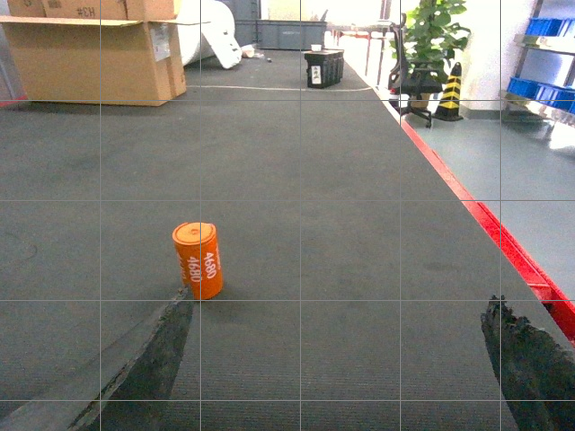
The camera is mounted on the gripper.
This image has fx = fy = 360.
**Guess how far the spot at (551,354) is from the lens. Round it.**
8 cm

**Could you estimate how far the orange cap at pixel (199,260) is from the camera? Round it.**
38 cm

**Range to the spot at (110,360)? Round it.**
7 cm

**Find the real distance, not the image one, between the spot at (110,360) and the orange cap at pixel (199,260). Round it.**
31 cm

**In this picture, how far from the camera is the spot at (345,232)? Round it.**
54 cm

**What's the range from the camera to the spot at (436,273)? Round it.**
46 cm

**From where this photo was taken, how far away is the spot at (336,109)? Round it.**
119 cm

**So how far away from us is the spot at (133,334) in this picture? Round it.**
8 cm

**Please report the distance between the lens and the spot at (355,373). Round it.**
34 cm

